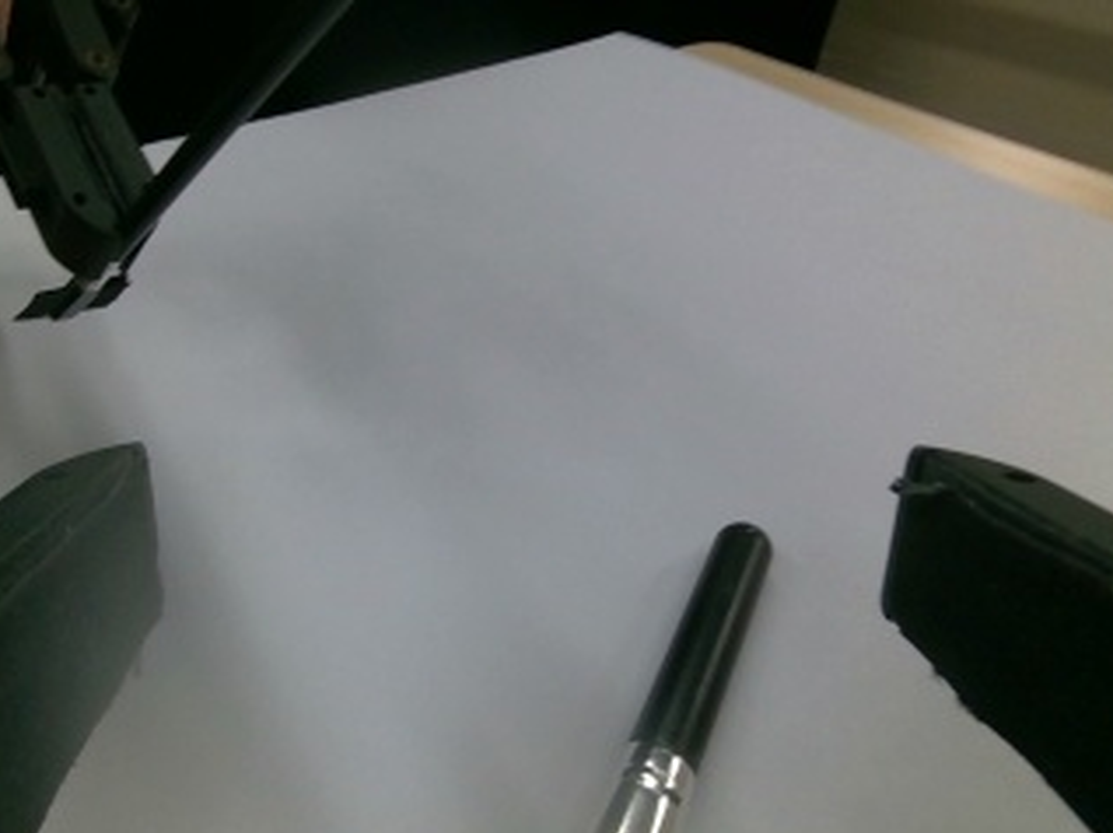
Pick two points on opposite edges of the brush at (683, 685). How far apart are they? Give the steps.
Actual span ≈ 1.6 cm
Opposite edges: (656, 675), (722, 699)
Apparent span = √((722 - 656)² + (699 - 675)²) = 70 px
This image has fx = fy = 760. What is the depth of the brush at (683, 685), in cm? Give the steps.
Distance = focal length · actual span / apparent span = 760 · 1.6 / 70 = 17.4 cm
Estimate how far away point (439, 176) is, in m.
0.43
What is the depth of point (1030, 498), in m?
0.07
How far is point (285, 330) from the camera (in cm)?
32.5
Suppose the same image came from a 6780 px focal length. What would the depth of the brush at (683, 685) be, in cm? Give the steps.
Distance = focal length · actual span / apparent span = 6780 · 1.6 / 70 = 155.0 cm
